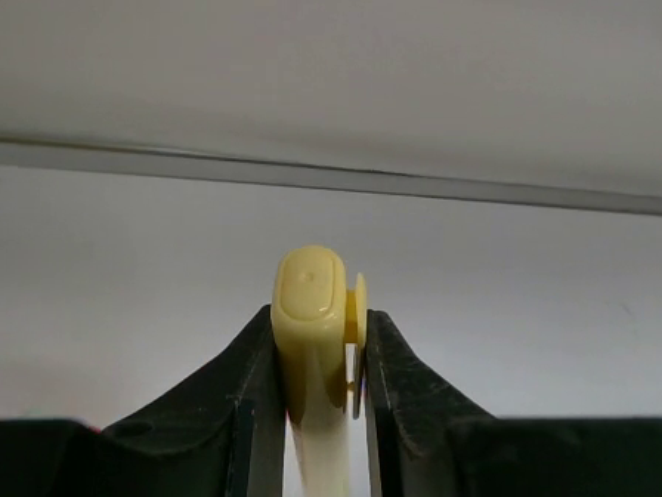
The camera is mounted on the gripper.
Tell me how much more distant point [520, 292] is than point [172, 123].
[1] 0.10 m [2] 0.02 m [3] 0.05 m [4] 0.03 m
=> 1
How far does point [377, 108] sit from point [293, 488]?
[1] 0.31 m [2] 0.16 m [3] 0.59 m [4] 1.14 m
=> 1
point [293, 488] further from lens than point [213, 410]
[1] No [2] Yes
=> 2
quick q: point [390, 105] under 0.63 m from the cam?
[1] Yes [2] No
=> 1
